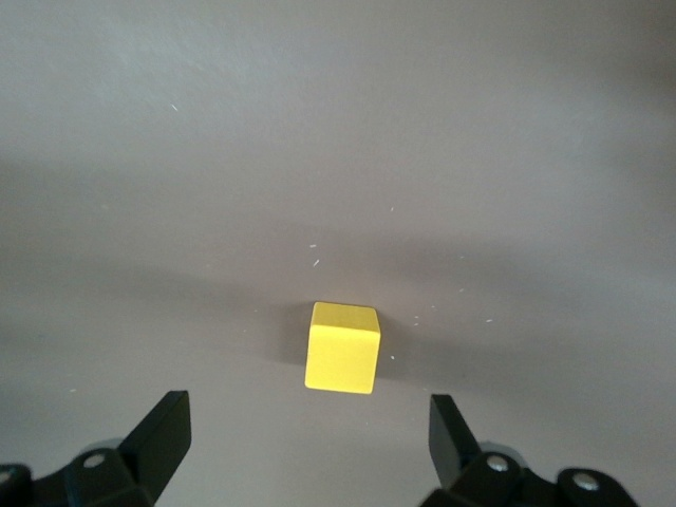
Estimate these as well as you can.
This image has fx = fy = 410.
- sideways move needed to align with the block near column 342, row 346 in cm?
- 1.4 centimeters right
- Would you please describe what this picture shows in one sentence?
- A yellow block sits on a plain grey surface marked with a few tiny pale specks, with two black gripper fingers reaching in from the bottom corners.
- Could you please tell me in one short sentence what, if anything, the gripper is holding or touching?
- The gripper isn't holding or touching any object.
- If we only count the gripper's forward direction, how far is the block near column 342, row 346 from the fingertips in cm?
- 12.8 centimeters
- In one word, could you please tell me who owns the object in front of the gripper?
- Unknown
